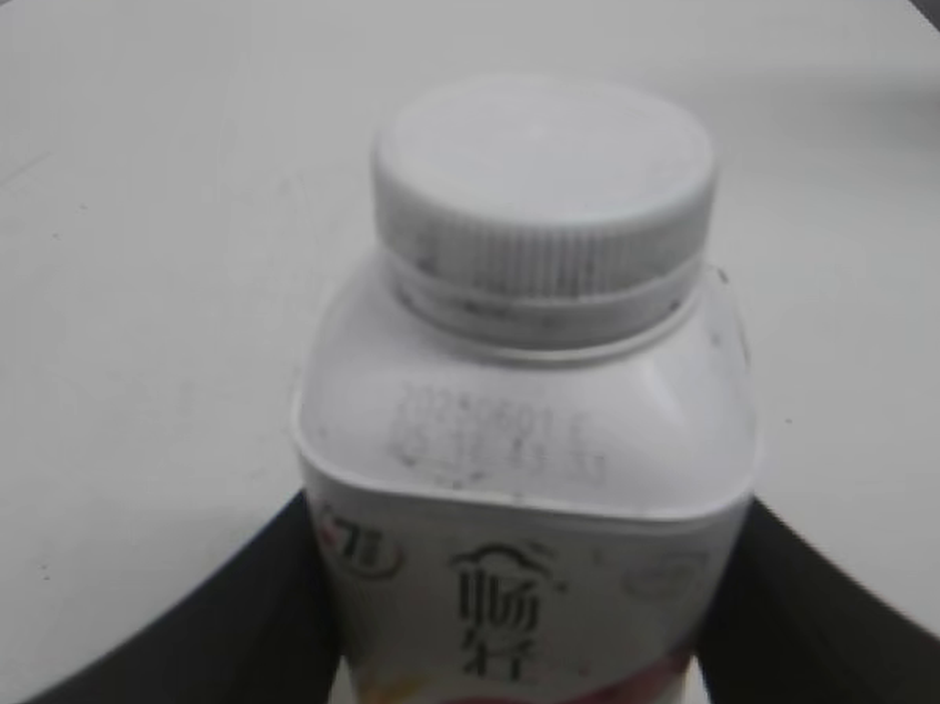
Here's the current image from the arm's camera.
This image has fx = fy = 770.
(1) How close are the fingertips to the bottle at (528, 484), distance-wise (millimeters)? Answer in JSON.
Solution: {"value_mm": 46}
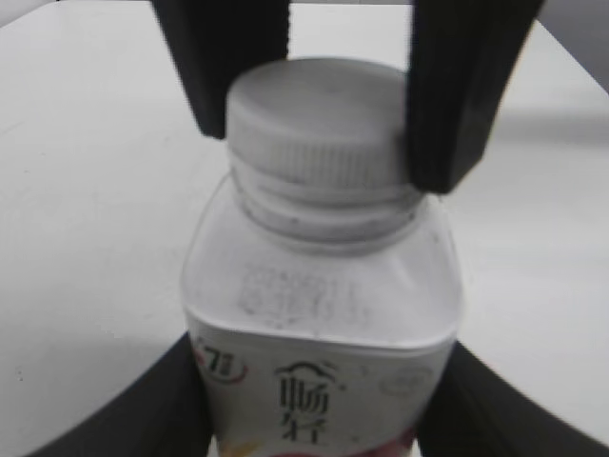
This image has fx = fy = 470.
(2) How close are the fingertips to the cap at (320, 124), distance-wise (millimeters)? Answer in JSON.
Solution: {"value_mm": 68}
